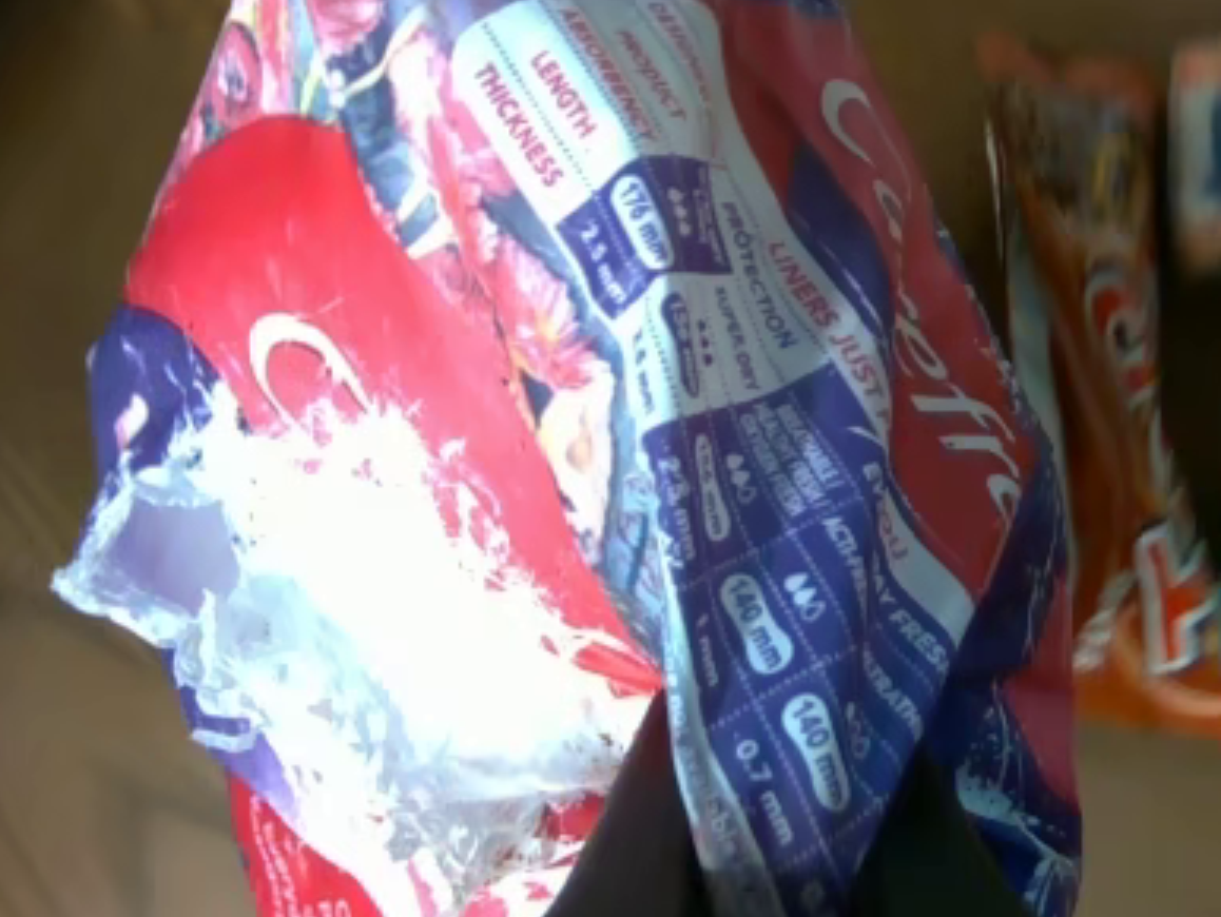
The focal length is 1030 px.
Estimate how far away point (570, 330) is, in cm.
7.7
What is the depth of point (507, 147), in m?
0.08
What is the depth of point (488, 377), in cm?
8.6
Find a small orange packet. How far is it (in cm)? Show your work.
Position in the image: (1067, 109)
Edges: (1056, 64), (1160, 726)
Apparent size = √((1160 − 1056)² + (726 − 64)²) = 670 px
Actual size ≈ 17.5 cm
Distance = focal length × actual size ÷ apparent size = 1030 × 17.5 ÷ 670 = 26.9 cm
